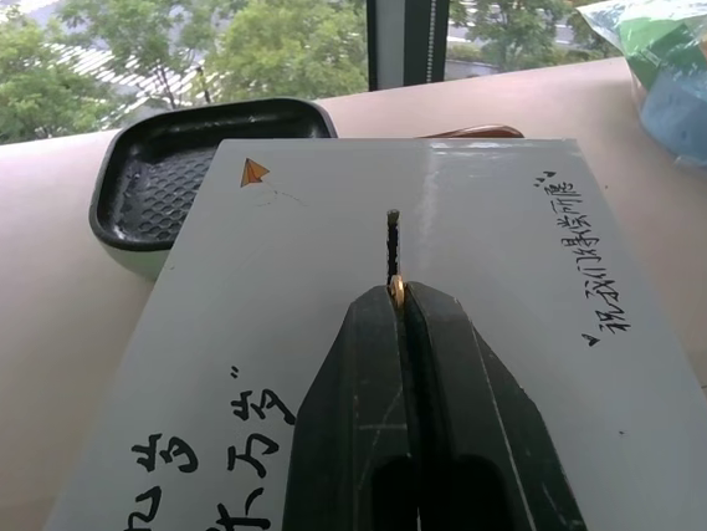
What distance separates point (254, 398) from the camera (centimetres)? 10.3
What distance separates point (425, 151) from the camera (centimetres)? 16.1
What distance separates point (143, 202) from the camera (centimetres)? 34.3
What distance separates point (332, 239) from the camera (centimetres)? 13.5
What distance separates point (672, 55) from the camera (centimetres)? 42.0
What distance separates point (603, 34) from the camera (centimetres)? 49.6
